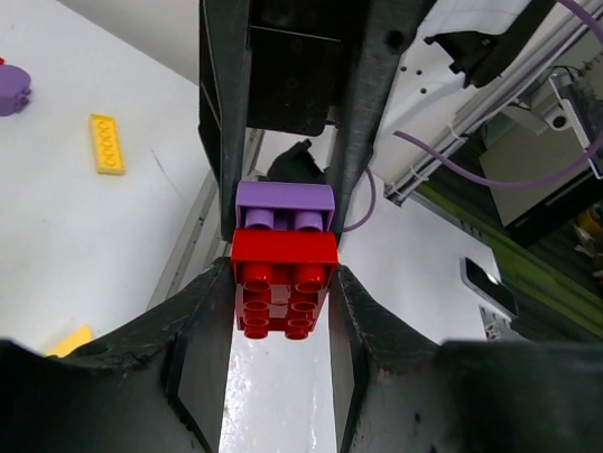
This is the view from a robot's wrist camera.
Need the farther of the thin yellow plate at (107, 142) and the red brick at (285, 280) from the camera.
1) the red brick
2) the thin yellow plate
2)
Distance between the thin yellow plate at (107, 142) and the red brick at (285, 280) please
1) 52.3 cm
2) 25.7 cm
1)
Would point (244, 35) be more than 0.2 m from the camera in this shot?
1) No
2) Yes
1)
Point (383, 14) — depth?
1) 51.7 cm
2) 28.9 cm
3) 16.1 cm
3)
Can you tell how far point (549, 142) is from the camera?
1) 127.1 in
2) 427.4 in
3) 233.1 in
1)
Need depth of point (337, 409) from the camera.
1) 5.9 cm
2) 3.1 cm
2)
